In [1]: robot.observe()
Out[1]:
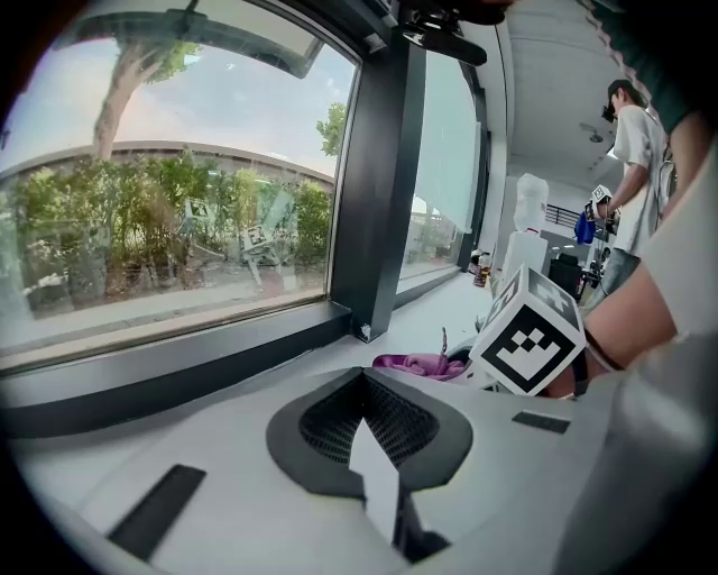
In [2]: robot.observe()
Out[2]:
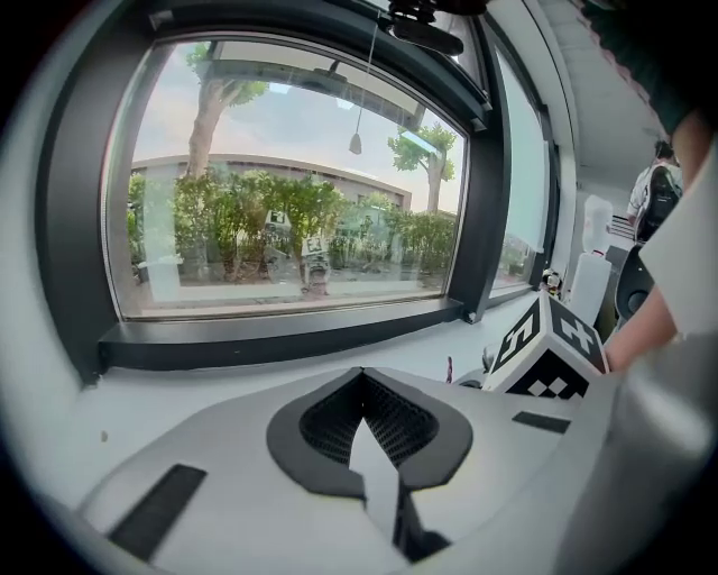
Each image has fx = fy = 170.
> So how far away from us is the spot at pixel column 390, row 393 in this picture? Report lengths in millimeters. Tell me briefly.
Roughly 75mm from the viewpoint.
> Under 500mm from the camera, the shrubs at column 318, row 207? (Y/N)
Y
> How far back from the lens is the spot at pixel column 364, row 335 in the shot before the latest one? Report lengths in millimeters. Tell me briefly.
Around 315mm.
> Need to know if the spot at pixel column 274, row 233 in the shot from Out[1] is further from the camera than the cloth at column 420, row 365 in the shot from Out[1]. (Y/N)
Y
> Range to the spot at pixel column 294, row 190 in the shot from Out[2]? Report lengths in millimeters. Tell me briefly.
274mm or so.
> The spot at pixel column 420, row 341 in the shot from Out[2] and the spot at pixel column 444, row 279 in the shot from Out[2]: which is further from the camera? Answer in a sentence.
The farther one is the spot at pixel column 444, row 279 in the shot from Out[2].
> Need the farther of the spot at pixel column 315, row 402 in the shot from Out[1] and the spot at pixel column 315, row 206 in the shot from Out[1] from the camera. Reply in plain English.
The spot at pixel column 315, row 206 in the shot from Out[1].
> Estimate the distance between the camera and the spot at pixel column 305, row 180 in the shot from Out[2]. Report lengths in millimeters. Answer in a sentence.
The camera is 278mm from the spot at pixel column 305, row 180 in the shot from Out[2].
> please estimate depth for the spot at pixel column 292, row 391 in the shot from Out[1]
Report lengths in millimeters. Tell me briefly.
Its depth is about 72mm.
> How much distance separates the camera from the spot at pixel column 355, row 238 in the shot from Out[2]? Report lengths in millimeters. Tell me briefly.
361mm or so.
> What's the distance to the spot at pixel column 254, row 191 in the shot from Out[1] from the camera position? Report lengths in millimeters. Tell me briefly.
About 213mm from the camera.
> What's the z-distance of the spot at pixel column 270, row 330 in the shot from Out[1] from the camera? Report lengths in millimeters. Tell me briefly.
About 224mm from the camera.
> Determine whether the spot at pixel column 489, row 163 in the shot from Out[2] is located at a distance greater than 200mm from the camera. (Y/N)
Y
